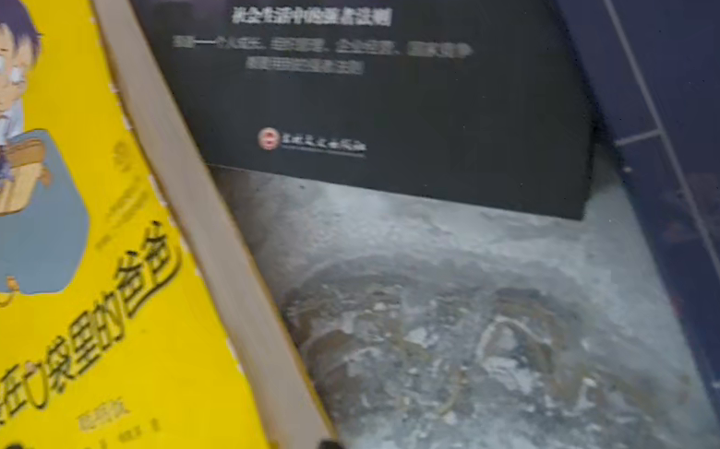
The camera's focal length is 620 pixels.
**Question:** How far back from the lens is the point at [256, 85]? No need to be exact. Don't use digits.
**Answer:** Seven inches.

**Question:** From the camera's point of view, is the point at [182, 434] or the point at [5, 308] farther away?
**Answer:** The point at [5, 308].

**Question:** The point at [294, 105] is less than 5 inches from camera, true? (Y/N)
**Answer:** N.

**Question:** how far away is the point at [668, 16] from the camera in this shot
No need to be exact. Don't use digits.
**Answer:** Six inches.

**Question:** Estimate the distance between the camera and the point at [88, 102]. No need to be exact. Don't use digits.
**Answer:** Seven inches.

